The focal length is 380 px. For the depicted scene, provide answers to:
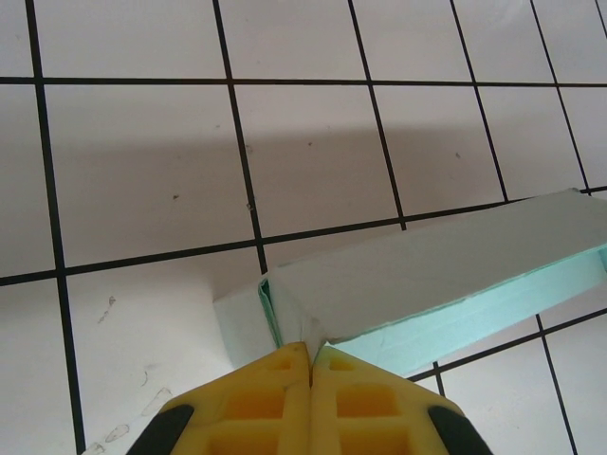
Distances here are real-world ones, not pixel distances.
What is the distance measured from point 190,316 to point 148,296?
2.3cm

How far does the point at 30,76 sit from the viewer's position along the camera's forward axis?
0.191m

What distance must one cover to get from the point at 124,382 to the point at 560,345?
295mm

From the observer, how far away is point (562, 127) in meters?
0.329

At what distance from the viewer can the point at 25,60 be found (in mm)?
191

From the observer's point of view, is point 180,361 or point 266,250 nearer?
point 180,361

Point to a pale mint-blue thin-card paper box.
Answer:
[426, 271]

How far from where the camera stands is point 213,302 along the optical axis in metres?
0.201

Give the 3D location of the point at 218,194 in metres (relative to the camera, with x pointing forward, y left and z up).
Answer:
(0.213, 0.047, 0.020)

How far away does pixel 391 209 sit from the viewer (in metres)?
0.251

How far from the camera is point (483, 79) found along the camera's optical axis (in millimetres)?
306

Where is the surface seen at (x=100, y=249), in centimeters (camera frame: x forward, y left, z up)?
(18.7, 10.1, -1.0)

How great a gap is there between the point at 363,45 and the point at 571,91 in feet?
0.715

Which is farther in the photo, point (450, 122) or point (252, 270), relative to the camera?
point (450, 122)

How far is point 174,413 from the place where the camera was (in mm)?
62

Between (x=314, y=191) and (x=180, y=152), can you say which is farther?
(x=314, y=191)

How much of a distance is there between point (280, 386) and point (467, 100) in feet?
0.958

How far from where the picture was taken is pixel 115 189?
0.195 metres
